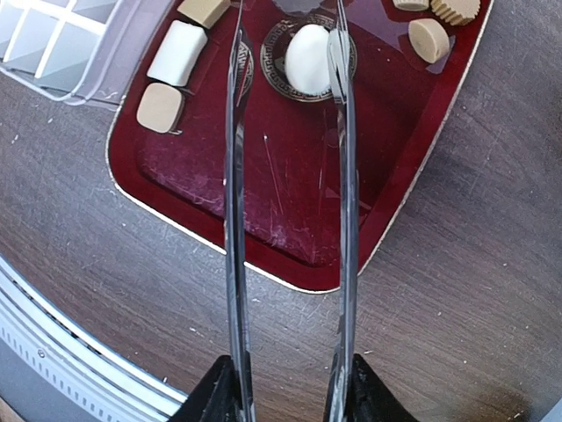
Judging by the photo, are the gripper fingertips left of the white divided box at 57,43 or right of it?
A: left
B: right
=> B
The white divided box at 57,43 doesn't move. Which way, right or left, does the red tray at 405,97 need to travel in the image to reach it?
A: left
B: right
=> A
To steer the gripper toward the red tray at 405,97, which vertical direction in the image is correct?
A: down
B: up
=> B
